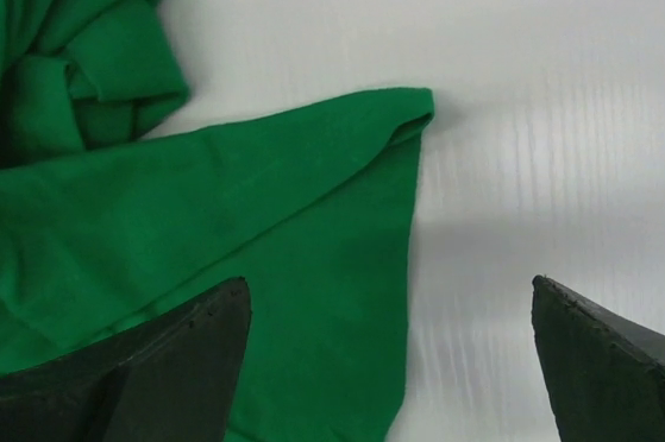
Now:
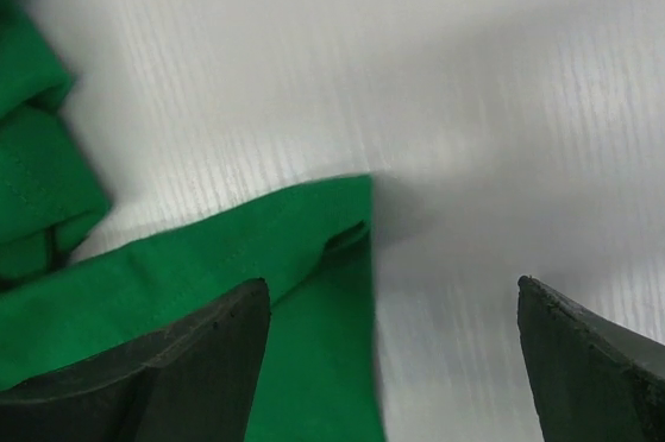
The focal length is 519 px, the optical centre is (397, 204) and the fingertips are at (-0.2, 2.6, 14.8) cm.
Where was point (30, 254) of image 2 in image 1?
[118, 122]
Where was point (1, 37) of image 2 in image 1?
out of view
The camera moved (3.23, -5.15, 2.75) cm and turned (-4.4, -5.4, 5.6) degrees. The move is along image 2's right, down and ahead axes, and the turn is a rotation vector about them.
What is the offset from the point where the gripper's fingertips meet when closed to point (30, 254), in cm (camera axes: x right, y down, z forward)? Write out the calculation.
Same point in image 1: (118, 122)
Lens distortion: small
Without the rotation = (118, 122) rotated by (4.4, 5.4, -5.6) degrees = (167, 110)
Disparity in y = 110 - 254 = -144 px
Pixels from centre = 110 - 204 = -94 px
Depth = (focal length * move down - pixels from centre * move ahead) / disparity = (519 * (-5.15) - (-94) * 2.75) / (-144) = (-2672.85 - (-258.5)) / (-144) = -2414.35 / (-144) = 16.8 cm
Right of the camera ≈ -12.1 cm
Down from the camera ≈ 1.6 cm
From the fingertips = (right, down, depth) - fingertips = (-12.1, 1.6, 16.8) - (-0.2, 2.6, 14.8) = (-11.9, -1.0, 2.0) cm
Between the fingers? no
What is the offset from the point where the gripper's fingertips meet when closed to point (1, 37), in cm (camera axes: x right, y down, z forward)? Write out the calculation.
Same point in image 1: out of view, so can't triangulate
Depth by eye ≈ 15.6 cm
Right of the camera ≈ -12.1 cm
Down from the camera ≈ -5.1 cm
From the fingertips = (right, down, depth) - fingertips = (-12.1, -5.1, 15.6) - (-0.2, 2.6, 14.8) = (-11.9, -7.7, 0.8) cm
Between the fingers? no
